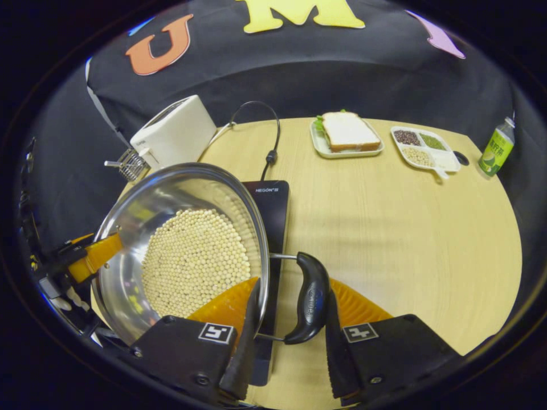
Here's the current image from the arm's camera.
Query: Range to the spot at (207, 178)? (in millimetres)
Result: Close to 203 mm.
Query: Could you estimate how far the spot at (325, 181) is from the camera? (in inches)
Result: Its depth is about 12.9 in.
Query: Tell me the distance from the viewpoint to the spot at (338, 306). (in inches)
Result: Roughly 3.5 in from the viewpoint.
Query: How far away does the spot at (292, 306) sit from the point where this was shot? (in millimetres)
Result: The camera is 211 mm from the spot at (292, 306).
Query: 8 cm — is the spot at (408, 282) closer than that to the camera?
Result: nope
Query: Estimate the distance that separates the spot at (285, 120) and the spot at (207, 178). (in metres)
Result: About 0.396 m, straight-line.
